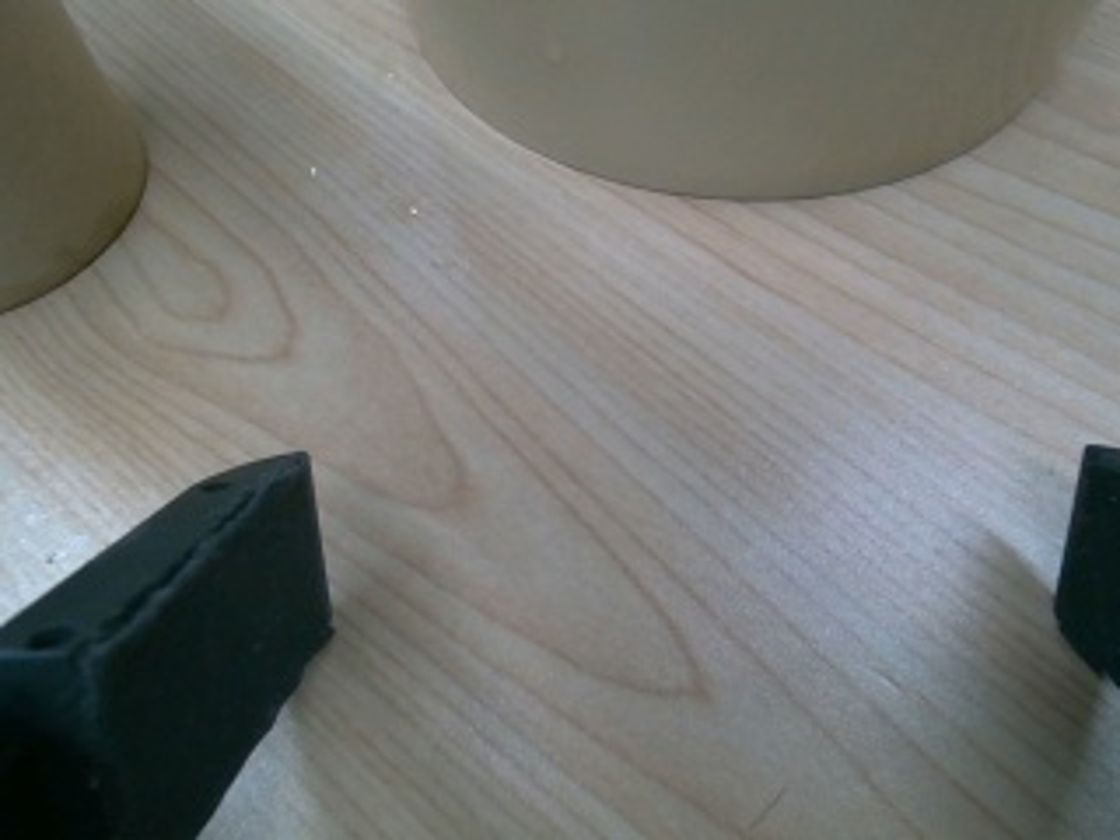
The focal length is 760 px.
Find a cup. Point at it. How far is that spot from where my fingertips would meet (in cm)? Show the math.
Where the fingertips would meet: at (684, 478), depth ≈ 11.2 cm
Cup: at (701, 96), depth ≈ 10.9 cm
Ahead = object depth - fingertip depth = 10.9 - 11.2 = -0.3 cm
Right of the fingertips ≈ 0.2 cm
Down from the fingertips ≈ -5.5 cm
Straight-line distance = sqrt(ahead^2 + right^2 + down^2) = sqrt((-0.3)^2 + 0.2^2 + (-5.5)^2) = 5.5 cm
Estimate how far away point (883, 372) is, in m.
0.112
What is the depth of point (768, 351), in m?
0.114
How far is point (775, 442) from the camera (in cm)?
10.7
